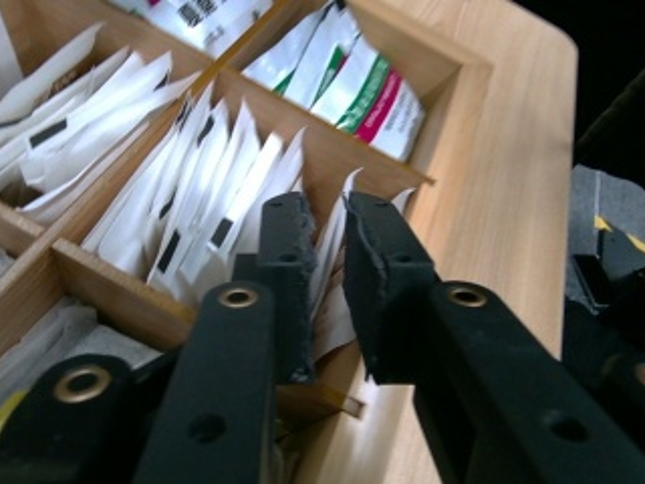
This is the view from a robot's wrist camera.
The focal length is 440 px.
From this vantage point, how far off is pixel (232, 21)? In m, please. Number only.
0.150
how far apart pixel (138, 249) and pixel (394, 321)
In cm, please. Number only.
5.5
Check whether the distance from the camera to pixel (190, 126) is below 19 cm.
yes
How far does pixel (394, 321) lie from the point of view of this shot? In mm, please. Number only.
70
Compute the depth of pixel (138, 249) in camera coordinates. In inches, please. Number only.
3.5
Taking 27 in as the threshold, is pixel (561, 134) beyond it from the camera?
no
